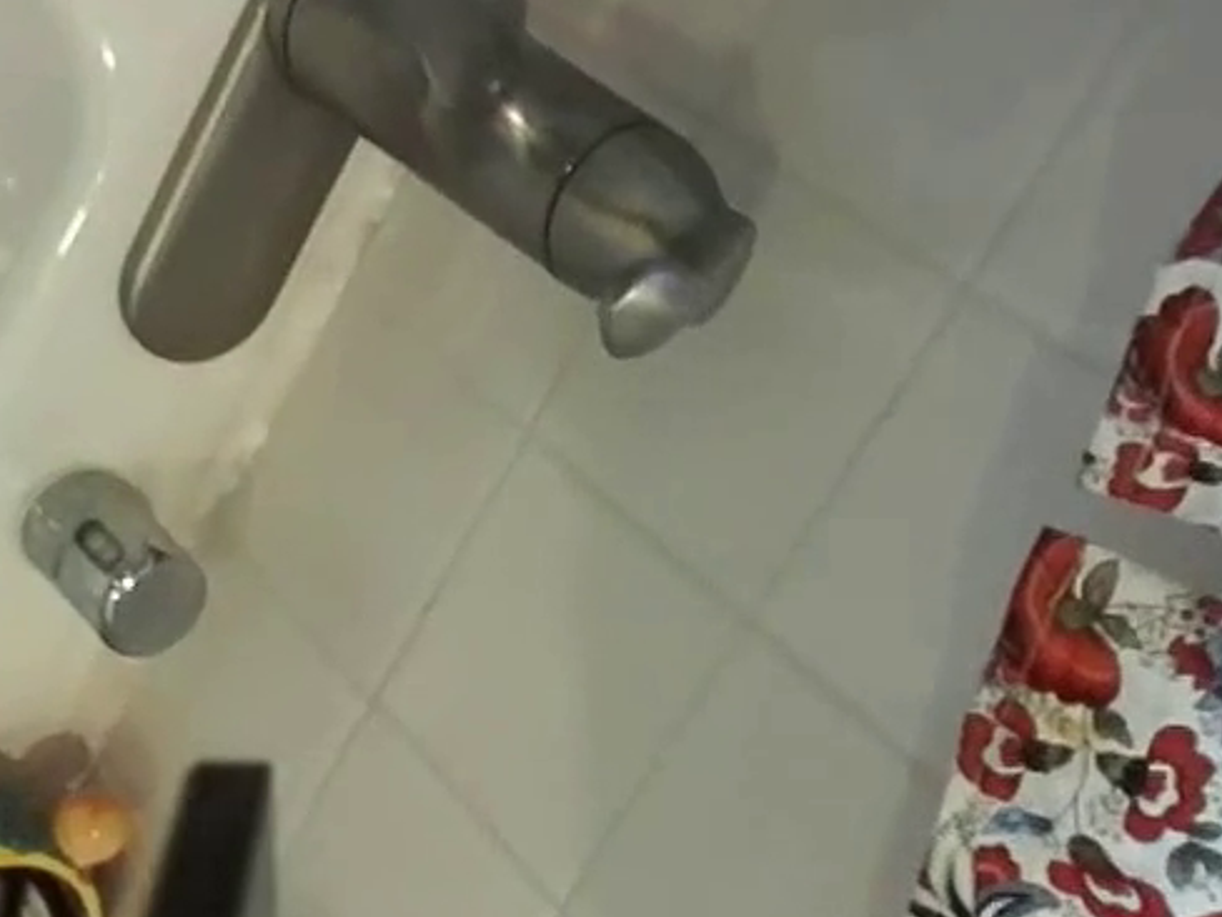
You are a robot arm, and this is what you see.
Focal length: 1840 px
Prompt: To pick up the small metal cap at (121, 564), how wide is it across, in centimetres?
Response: approx. 4.3cm

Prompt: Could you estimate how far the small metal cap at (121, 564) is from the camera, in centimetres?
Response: approx. 62.6cm

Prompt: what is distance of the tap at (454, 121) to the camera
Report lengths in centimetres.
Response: approx. 51.1cm

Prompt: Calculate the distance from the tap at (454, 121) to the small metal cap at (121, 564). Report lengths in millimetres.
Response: approx. 200mm

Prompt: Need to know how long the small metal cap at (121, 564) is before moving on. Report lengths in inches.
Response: approx. 3.0in

